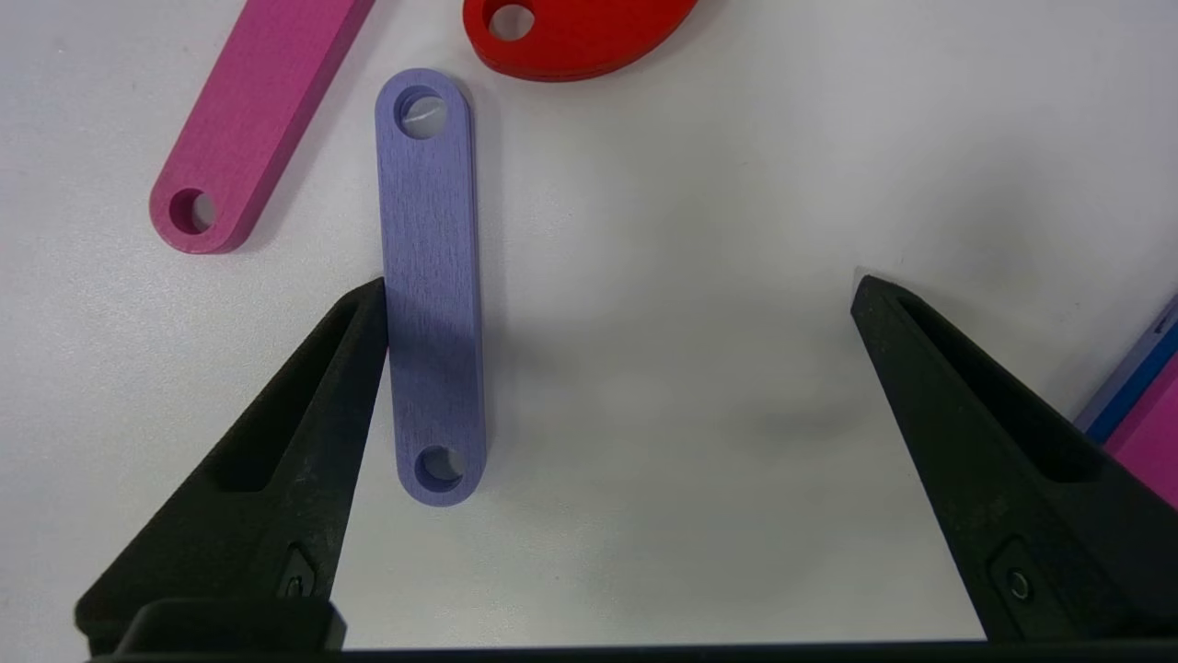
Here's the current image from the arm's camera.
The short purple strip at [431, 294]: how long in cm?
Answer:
8.8 cm.
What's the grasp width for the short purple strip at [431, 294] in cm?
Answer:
2.0 cm.
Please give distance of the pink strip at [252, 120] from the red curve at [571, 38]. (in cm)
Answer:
6.4 cm.
